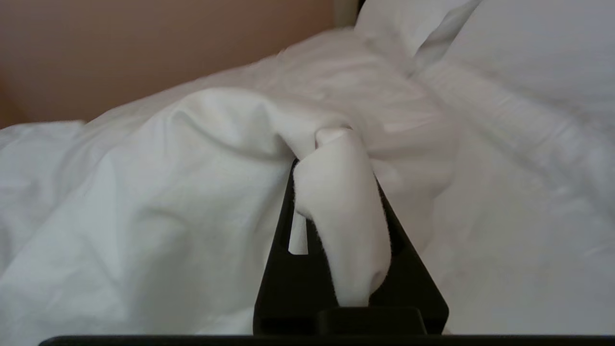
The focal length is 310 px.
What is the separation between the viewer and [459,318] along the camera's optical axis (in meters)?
0.44

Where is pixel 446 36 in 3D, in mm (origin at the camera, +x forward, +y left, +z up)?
(940, -421, 419)

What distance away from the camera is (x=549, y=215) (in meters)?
0.54

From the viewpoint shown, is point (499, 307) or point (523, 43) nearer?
point (499, 307)

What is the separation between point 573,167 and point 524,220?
14.0 cm

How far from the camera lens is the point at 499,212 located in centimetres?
57.4

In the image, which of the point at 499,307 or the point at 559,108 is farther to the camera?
the point at 559,108

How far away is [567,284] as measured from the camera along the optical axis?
437mm

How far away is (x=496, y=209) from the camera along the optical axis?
57.9 cm

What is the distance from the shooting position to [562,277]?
0.45 metres

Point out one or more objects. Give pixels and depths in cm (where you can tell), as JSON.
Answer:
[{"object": "pillows", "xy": [528, 47], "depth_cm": 69.1}, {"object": "duvet", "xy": [191, 192]}, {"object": "pinkish wall", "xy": [144, 47]}]

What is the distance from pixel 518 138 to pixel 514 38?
0.25 meters

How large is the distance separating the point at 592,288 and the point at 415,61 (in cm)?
76.6

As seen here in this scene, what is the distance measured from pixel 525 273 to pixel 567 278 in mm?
50

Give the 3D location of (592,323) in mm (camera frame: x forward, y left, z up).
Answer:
(398, -365, -192)

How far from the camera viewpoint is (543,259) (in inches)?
18.76

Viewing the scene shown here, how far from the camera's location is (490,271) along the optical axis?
48.4 centimetres
